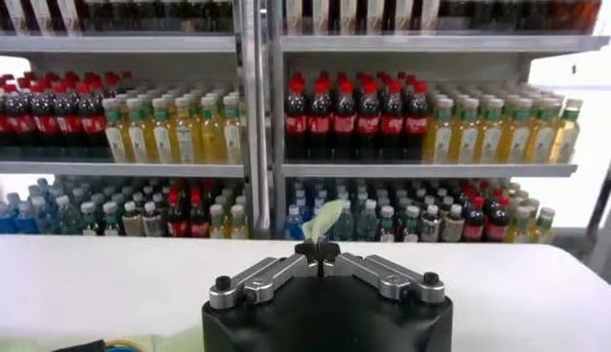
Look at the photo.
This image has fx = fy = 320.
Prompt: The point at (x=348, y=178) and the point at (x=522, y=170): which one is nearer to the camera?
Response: the point at (x=522, y=170)

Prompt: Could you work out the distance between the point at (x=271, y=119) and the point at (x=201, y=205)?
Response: 37.4 centimeters

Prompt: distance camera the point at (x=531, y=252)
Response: 42.6 centimeters

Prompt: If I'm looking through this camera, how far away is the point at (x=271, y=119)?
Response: 89.3 centimeters

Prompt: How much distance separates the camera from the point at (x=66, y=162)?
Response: 97.3 centimeters

